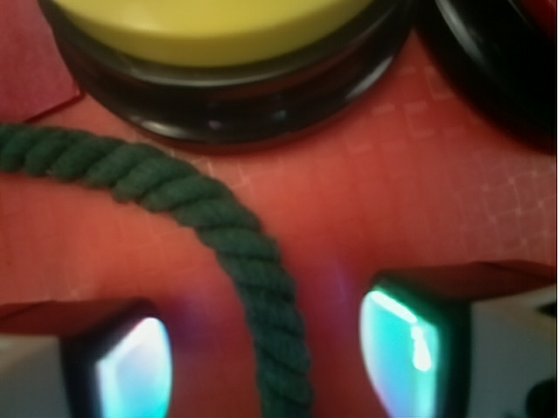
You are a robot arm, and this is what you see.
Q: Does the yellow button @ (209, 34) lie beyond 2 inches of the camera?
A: No.
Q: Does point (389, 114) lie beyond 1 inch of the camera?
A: Yes.
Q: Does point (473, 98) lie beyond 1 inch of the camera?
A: Yes.
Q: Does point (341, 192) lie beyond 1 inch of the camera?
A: Yes.
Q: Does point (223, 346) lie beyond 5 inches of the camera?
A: No.
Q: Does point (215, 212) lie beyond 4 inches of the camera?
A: No.
